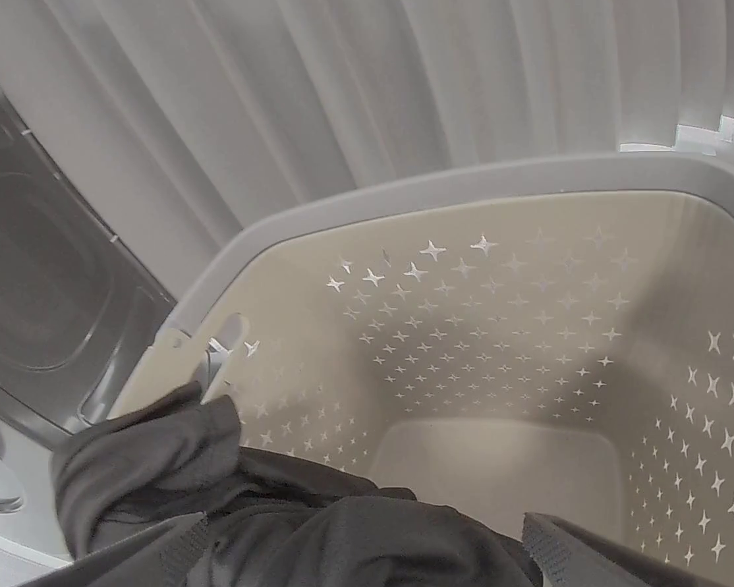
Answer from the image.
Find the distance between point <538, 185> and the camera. 20.4cm
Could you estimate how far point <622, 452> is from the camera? 30.3cm
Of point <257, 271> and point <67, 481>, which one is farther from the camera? point <257, 271>
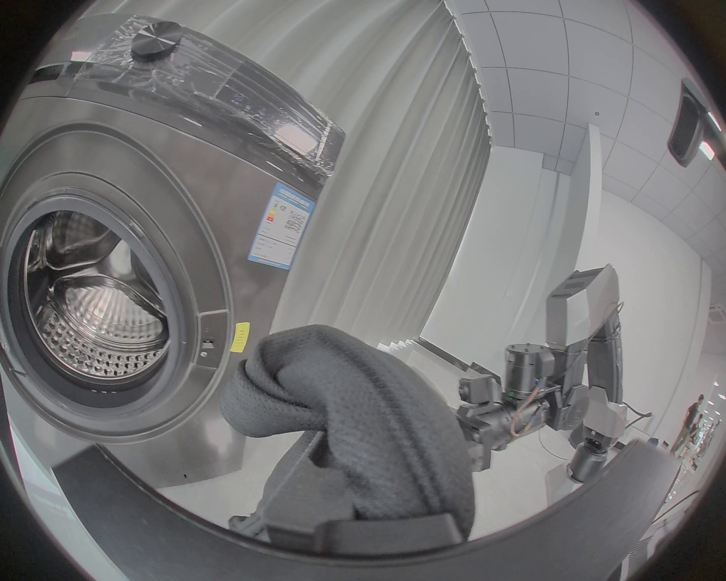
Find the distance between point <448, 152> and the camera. 121.7cm
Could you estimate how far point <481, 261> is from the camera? 209.7cm
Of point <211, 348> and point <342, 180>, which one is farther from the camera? point <342, 180>
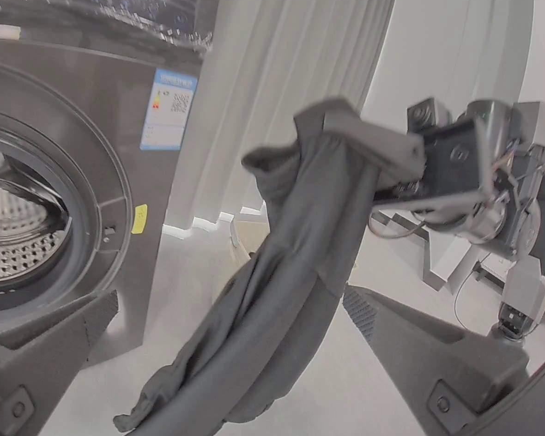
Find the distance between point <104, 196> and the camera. 27.8cm
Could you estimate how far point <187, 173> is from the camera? 95.1cm
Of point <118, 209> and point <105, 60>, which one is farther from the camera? point <118, 209>
